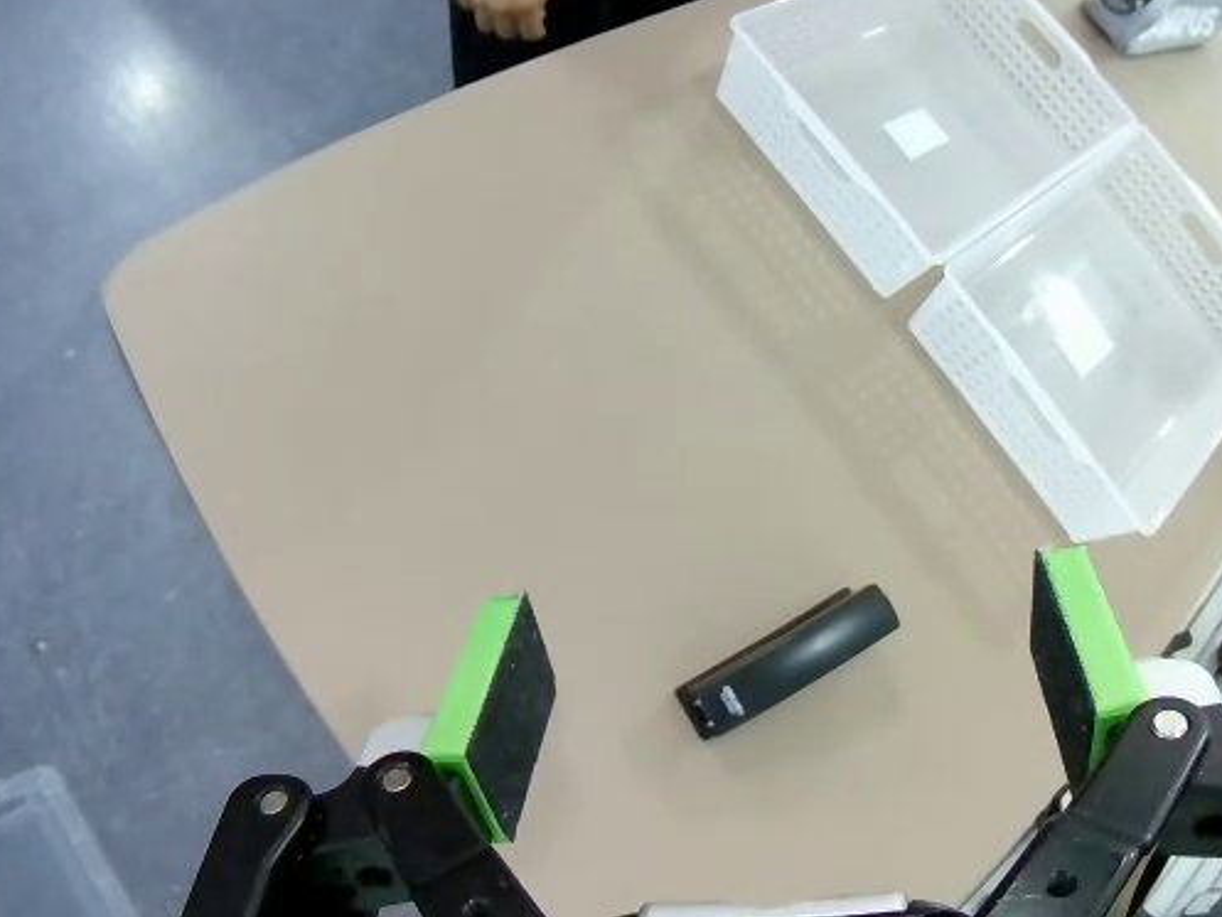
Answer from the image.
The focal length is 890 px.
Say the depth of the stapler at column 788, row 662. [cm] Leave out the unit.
43
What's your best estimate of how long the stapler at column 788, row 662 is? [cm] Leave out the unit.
12
